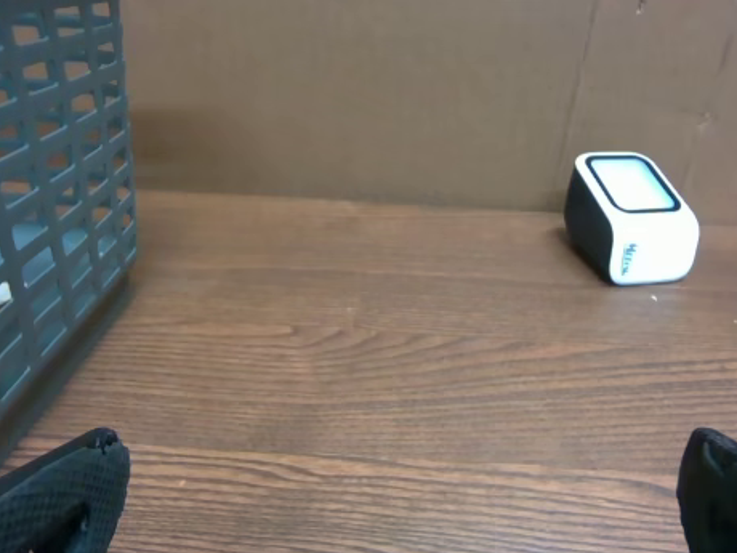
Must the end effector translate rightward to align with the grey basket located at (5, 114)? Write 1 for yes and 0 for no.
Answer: 0
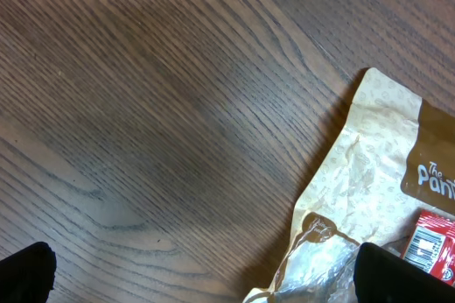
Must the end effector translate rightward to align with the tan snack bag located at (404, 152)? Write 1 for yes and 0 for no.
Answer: 1
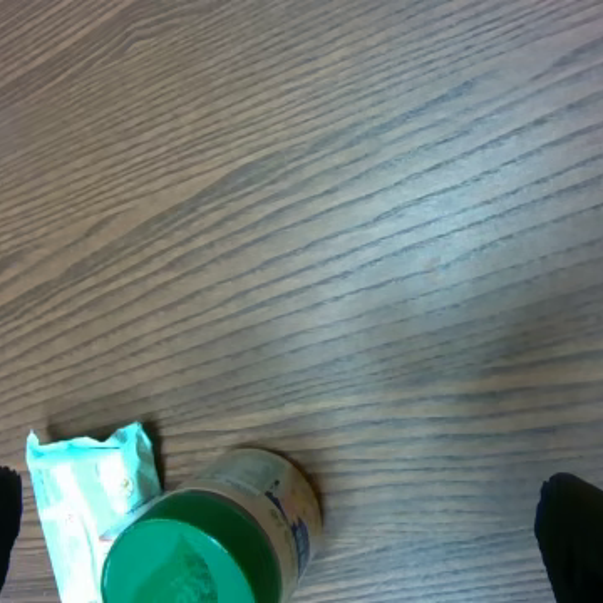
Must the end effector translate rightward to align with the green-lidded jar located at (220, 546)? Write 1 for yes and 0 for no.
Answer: 0
